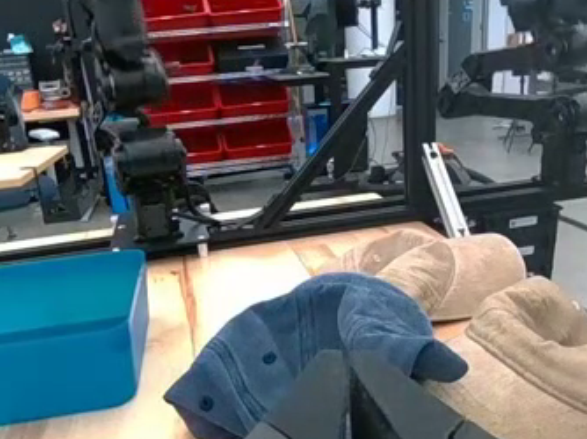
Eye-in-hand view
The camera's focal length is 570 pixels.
Sorting detections by x ascending, would the tan hat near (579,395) come before or after an object sitting exactly at the image centre? Answer: After
Nudging the tan hat so it sits further from the image's vertical centre line means moving it which way, left or right? Answer: Right
